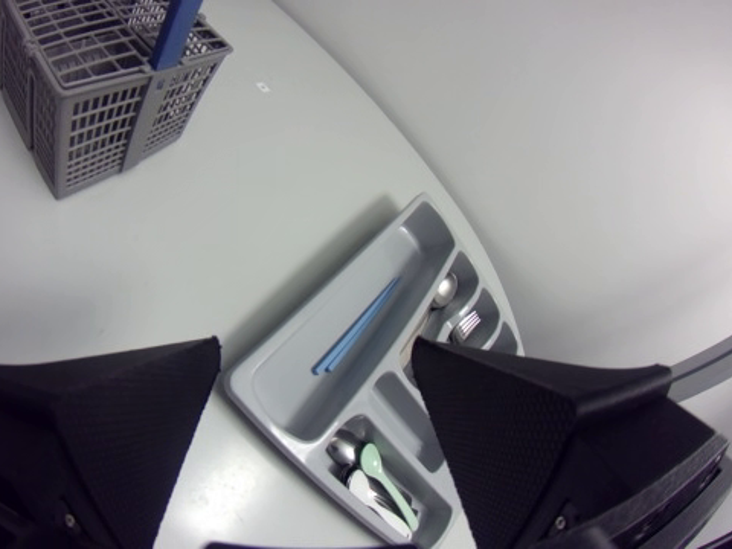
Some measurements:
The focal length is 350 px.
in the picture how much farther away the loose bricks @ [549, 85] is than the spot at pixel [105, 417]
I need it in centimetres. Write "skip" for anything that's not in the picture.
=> skip
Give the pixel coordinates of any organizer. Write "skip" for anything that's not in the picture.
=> [287, 359]
